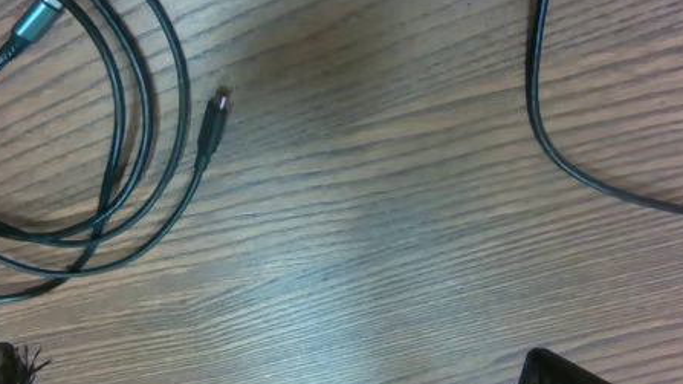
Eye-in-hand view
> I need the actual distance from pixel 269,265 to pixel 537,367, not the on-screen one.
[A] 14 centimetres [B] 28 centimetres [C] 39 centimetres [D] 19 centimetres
[D]
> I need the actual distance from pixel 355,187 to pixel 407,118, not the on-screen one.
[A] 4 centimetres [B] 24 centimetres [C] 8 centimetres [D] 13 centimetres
[A]
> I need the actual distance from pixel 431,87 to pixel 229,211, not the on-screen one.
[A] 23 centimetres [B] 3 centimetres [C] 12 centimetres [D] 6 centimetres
[C]
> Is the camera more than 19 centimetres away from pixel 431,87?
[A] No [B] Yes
[B]
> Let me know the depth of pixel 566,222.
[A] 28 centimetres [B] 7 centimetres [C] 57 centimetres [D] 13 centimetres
[A]
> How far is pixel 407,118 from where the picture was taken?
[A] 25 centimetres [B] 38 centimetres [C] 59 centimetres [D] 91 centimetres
[A]
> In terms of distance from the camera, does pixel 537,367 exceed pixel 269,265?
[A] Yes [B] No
[B]
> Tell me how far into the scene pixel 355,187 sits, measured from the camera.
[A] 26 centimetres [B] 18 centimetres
[A]
